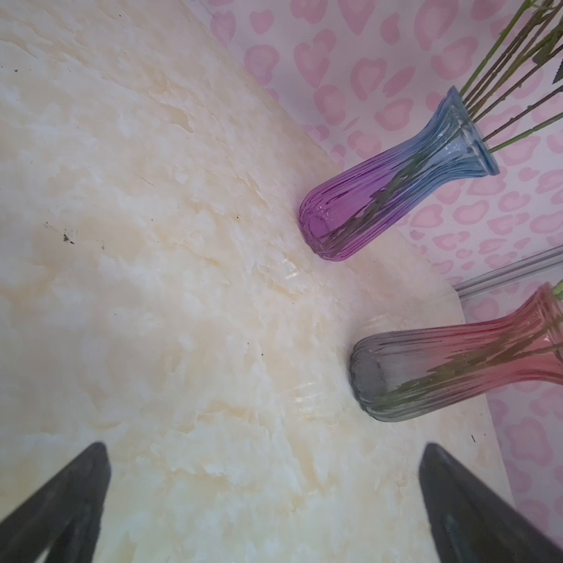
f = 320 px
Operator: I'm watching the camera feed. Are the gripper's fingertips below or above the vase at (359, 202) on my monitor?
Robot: In the image, the gripper's fingertips are below the vase at (359, 202).
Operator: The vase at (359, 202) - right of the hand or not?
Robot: yes
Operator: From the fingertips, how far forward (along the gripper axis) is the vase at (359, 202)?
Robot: 338 mm ahead.
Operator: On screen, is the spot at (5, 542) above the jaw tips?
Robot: No.
